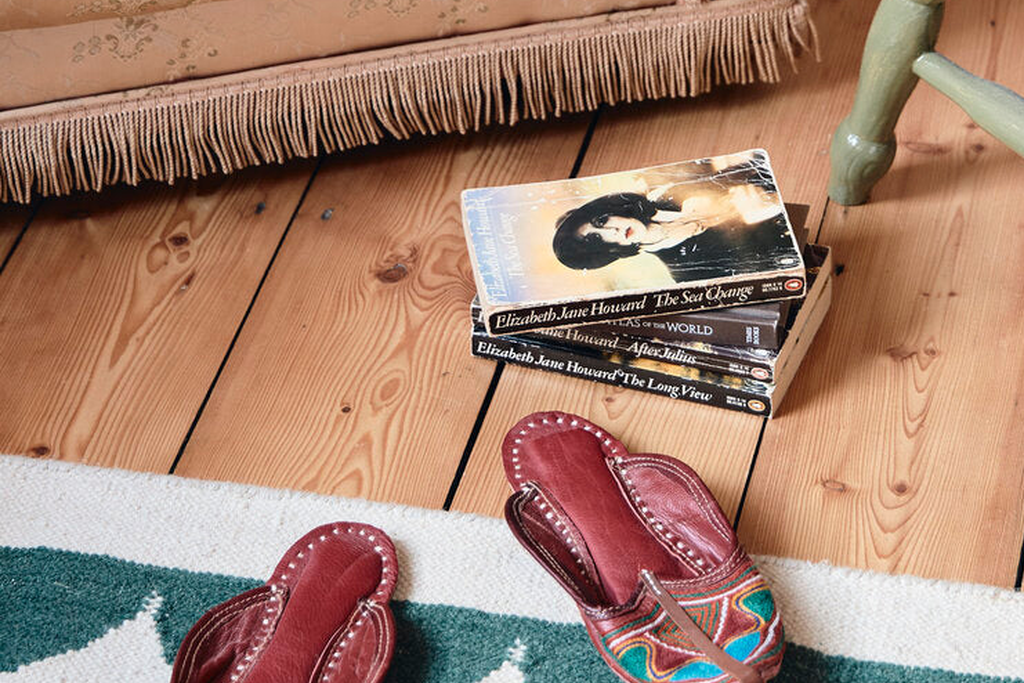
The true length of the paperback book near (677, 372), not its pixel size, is 0.2 m.
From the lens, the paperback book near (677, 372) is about 1.6 m away.
